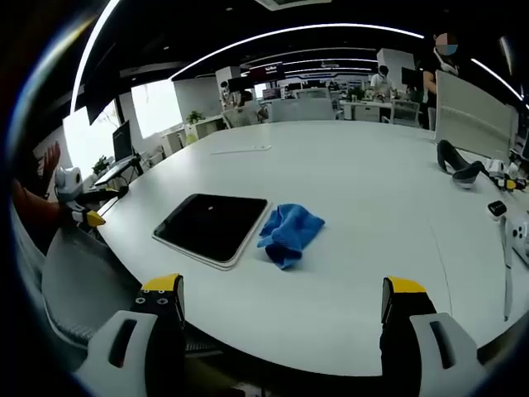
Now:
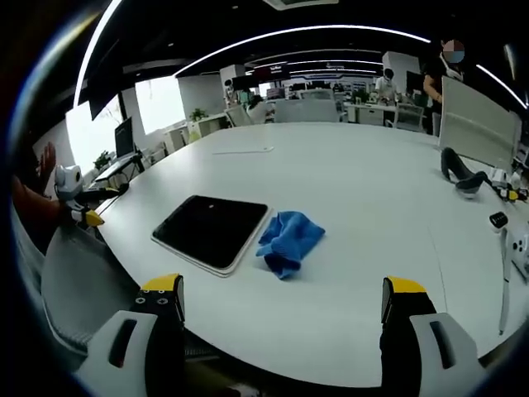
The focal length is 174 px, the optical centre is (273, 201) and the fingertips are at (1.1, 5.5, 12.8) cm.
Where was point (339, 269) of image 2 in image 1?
[339, 259]
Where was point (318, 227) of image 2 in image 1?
[318, 219]
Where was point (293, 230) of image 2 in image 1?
[294, 221]
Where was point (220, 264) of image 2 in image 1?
[221, 257]
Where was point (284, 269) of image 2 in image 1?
[286, 259]
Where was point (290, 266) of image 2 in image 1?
[292, 256]
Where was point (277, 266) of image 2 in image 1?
[278, 257]
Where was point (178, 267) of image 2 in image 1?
[180, 263]
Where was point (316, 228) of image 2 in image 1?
[316, 220]
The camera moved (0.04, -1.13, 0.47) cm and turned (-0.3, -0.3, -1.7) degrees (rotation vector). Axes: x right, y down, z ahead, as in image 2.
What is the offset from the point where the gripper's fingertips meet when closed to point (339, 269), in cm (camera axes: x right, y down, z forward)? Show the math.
In image 1: (339, 259)
Lens distortion: too large to triangulate
Estimated depth ~ 20.7 cm
Right of the camera ~ 8.7 cm
Down from the camera ~ 9.0 cm
Offset = (right, down, depth) - fingertips = (8.7, 9.0, 20.7) - (1.1, 5.5, 12.8) = (7.6, 3.5, 7.9) cm
Between the fingers? no
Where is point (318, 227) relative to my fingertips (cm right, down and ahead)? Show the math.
In image 1: (318, 219)
Lens distortion: small
Corrected for the turn = (318, 219) rotated by (0.3, 0.3, 1.7) degrees = (318, 219)
Disparity in y = 219 - 227 = -8 px, too small to triangulate
Estimated depth ~ 26.2 cm
Right of the camera ~ 7.0 cm
Down from the camera ~ 4.1 cm
Offset = (right, down, depth) - fingertips = (7.0, 4.1, 26.2) - (1.1, 5.5, 12.8) = (5.9, -1.4, 13.4) cm
Between the fingers? no
